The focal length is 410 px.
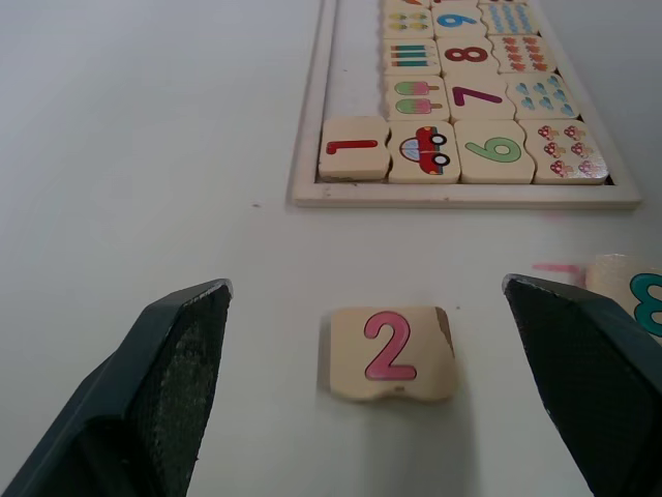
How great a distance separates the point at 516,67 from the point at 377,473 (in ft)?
0.637

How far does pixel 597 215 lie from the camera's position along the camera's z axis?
0.498 ft

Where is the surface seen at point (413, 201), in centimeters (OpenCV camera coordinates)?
(3.1, -1.7, 15.6)

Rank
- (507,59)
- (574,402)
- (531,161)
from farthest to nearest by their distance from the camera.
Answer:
1. (507,59)
2. (531,161)
3. (574,402)

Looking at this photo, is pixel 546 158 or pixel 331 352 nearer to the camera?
pixel 331 352

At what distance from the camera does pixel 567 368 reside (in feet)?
0.251

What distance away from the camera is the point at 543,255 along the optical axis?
0.143 meters

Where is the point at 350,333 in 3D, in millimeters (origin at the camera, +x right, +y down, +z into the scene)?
(5, 27, 125)

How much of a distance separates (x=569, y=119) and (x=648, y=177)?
0.039 meters

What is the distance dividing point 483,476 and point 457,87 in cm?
16.3

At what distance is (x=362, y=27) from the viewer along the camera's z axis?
0.243 metres

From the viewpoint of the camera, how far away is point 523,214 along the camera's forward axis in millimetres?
154

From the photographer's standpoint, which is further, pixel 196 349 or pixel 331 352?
pixel 331 352

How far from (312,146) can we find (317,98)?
0.121 ft

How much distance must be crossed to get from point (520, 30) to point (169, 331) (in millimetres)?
243

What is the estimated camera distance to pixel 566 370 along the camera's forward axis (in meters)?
0.077

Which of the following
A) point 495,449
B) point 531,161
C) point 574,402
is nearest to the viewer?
point 574,402

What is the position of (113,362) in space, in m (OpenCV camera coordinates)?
(-0.034, 0.018, 0.062)

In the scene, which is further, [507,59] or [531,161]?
[507,59]

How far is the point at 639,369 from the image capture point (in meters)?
0.060

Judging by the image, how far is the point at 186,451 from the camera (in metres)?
0.072

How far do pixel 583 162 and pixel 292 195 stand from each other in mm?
117

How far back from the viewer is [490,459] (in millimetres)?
108
